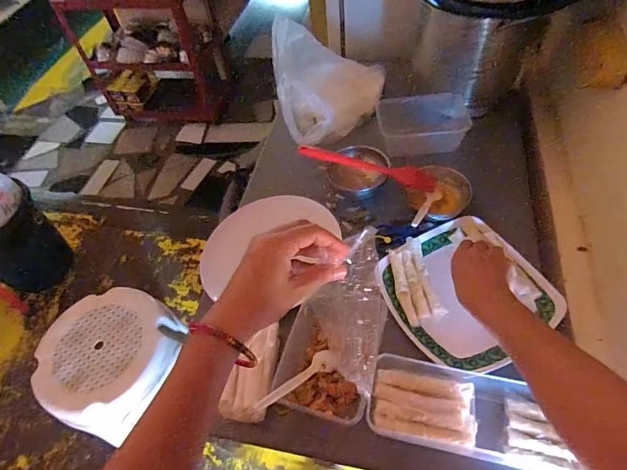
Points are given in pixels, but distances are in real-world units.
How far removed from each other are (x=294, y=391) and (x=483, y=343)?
27.2 cm

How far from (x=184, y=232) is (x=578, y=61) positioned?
167.3cm

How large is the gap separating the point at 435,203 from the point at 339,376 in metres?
0.335

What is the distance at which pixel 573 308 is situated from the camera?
2.102ft

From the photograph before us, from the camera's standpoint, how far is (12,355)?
155.6 cm

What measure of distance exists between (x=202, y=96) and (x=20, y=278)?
4.035 ft

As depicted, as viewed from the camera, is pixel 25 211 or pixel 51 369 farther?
pixel 25 211

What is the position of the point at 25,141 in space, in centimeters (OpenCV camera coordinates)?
(-172.5, -56.3, 236.7)

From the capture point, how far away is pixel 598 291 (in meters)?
0.602

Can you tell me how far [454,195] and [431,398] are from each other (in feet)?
1.127

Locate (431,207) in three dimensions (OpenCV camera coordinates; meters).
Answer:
(0.202, -0.047, 0.675)

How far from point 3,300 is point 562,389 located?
1854 millimetres

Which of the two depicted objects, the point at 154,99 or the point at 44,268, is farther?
the point at 154,99

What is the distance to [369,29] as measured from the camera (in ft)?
3.496

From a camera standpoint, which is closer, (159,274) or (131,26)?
(159,274)

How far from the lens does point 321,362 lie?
1.740 ft

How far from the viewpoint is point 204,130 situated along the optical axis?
227.5 centimetres

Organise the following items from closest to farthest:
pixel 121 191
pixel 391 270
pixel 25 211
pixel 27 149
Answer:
pixel 391 270, pixel 25 211, pixel 121 191, pixel 27 149

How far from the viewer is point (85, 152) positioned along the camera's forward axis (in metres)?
2.372

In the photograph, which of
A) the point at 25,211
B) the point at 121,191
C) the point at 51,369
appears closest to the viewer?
the point at 51,369

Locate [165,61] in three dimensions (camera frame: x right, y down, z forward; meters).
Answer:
(-0.774, -0.907, 2.060)

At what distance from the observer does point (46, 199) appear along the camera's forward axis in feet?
7.330

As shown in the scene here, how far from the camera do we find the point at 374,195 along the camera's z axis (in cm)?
70.1
